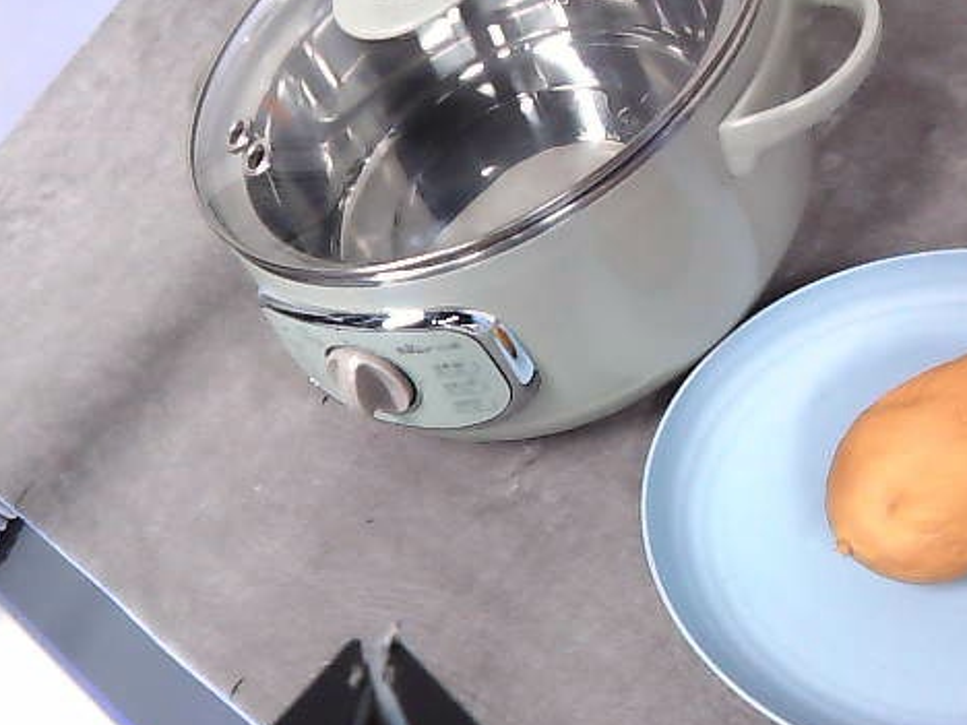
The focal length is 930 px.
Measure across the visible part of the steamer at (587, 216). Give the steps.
True size ≈ 24.1 cm
Opposite edges: (205, 216), (800, 216)
Apparent size = 800 − 205 = 595 px
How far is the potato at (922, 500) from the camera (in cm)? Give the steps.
True size ≈ 6.9 cm
Opposite edges: (922, 372), (922, 583)
Apparent size = 583 − 372 = 211 px
Distance = focal length × true size ÷ apparent size = 930 × 6.9 ÷ 211 = 30.4 cm
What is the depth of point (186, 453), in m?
0.529
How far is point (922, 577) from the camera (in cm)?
30.9
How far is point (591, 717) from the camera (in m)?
0.360
